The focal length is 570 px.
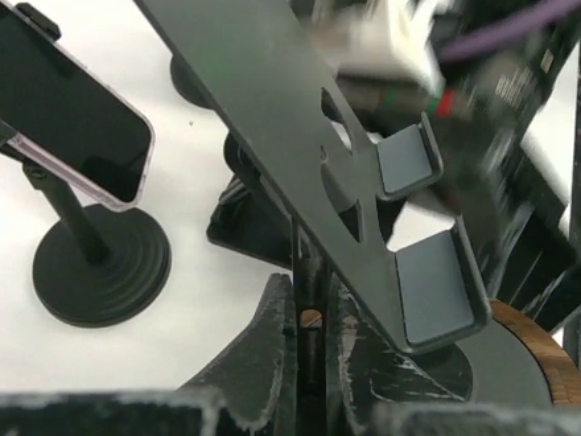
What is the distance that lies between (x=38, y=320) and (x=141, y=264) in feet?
0.299

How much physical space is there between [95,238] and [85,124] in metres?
0.134

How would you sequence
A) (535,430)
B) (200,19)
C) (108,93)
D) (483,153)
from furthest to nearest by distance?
(108,93) → (483,153) → (200,19) → (535,430)

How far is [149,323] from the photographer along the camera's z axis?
1.531 ft

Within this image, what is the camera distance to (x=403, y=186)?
130 mm

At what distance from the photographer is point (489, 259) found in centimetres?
18.8

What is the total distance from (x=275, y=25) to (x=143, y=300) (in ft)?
1.315

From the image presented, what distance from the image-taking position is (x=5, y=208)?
525mm

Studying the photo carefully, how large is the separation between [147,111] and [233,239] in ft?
0.587

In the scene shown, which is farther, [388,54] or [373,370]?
[388,54]

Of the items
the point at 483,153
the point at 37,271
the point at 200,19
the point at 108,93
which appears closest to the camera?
the point at 200,19

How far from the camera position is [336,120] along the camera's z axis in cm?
12.1

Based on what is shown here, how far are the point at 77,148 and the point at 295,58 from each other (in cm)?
26.5

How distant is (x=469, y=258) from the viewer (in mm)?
103

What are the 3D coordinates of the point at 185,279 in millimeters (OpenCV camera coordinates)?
(-88, 52, 487)

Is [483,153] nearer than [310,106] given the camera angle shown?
No

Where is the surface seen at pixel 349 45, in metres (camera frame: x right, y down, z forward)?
(0.020, -0.057, 0.189)

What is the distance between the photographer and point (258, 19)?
0.092m

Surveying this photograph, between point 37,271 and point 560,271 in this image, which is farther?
point 37,271

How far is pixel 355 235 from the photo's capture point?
95 millimetres

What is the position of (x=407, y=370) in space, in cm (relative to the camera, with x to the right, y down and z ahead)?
(1.8, 2.3, 8.6)

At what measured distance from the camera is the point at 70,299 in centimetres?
46.5

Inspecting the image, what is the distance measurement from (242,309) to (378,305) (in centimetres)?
39.1
